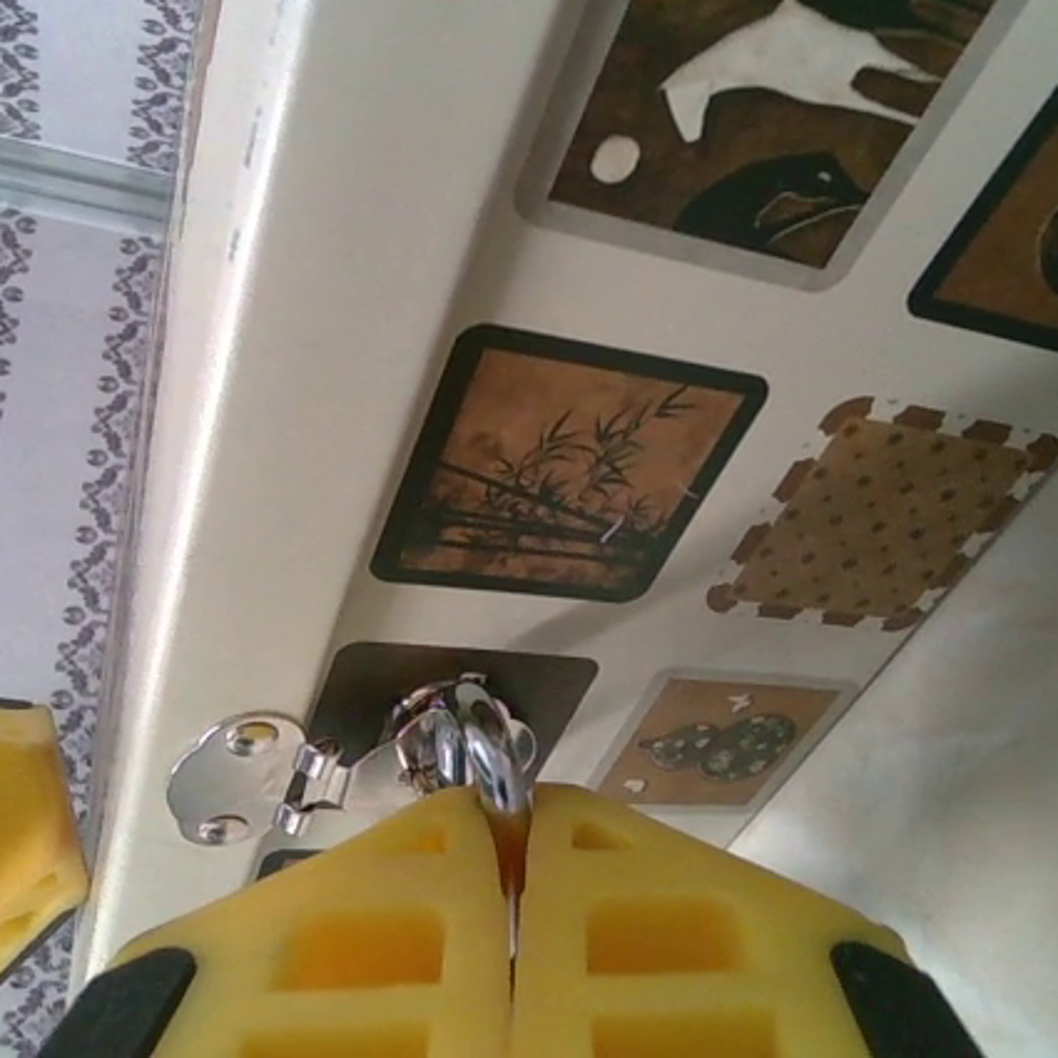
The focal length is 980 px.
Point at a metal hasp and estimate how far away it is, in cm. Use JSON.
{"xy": [250, 777], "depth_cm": 9.5}
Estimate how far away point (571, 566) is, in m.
0.093
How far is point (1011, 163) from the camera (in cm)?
7.1
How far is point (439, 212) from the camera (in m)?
0.063
